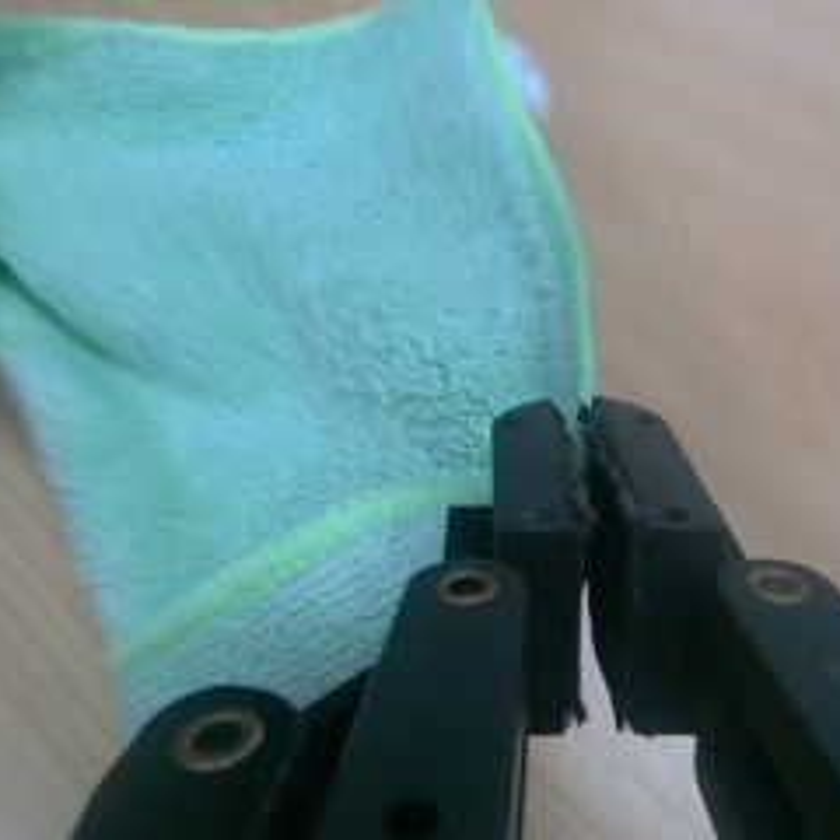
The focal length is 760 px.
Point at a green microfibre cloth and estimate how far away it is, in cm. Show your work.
Pixel: (232, 222)
Opposite edges: (22, 405), (511, 92)
Span in the image = √((511 - 22)² + (405 - 92)²) = 581 px
Physical span ≈ 15.6 cm
Distance = focal length × physical span / span in the image = 760 × 15.6 / 581 = 20.4 cm
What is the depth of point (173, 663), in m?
0.170
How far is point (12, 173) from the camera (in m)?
0.211
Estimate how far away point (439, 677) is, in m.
0.061
